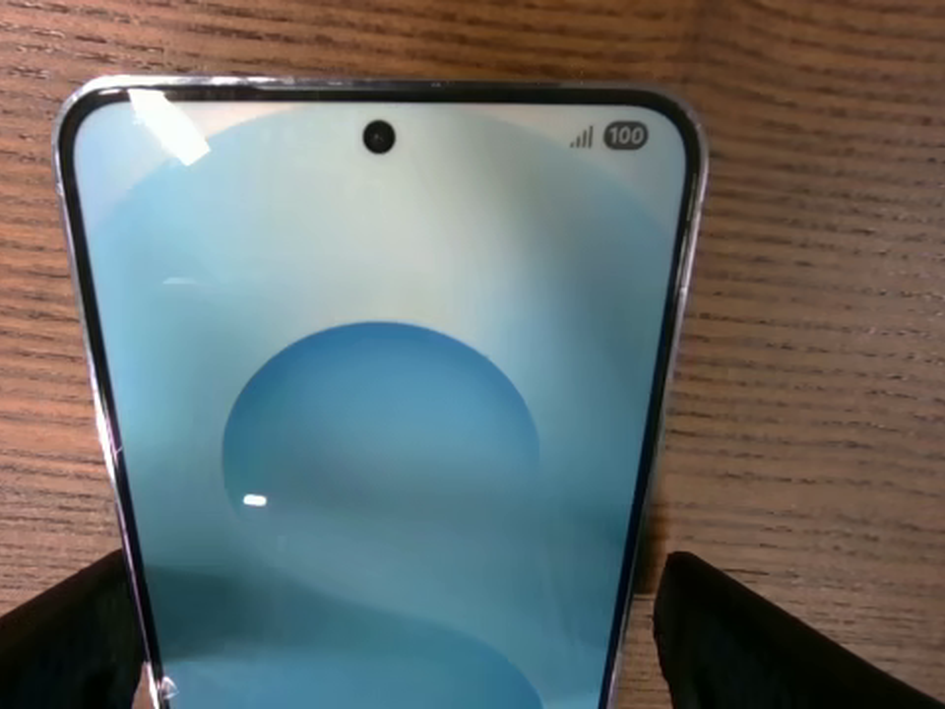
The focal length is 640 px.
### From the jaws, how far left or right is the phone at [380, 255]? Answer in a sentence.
The horizontal offset in the image from the tool tip to the phone is 0.3 centimeters to the left.

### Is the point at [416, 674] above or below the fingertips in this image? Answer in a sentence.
In the image, the point at [416, 674] is below the fingertips.

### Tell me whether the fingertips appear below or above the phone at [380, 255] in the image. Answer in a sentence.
In the image, the fingertips are below the phone at [380, 255].

